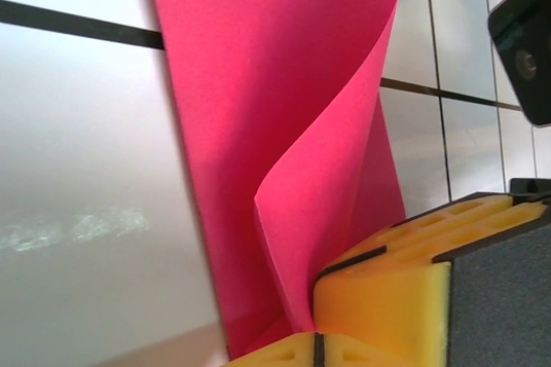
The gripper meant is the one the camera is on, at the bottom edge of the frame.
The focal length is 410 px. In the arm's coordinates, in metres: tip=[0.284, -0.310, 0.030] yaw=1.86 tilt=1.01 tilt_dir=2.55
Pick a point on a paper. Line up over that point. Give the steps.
Paper: pixel (278, 47)
Where the gripper would land: (257, 340)
Gap right in the image ≈ 0.003 m
Gap up in the image ≈ 0.081 m
Image right, in the arm's axes = (cos(yaw), sin(yaw)) = (cos(1.86), sin(1.86)) = (-0.285, 0.958)
Image up, in the arm's axes = (-sin(yaw), cos(yaw)) = (-0.958, -0.285)
Move = gap right * image right + gap up * image up = 0.003 * (-0.285, 0.958) + 0.081 * (-0.958, -0.285) = (-0.078, -0.020) m
Target = tip + move = (0.284, -0.310) + (-0.078, -0.020) = (0.206, -0.330) m
Distance to move = sqrt((-0.078)^2 + (-0.020)^2) = 0.081 m
Lined up already (within 0.02 m)? 0.081 >= 0.02, so no
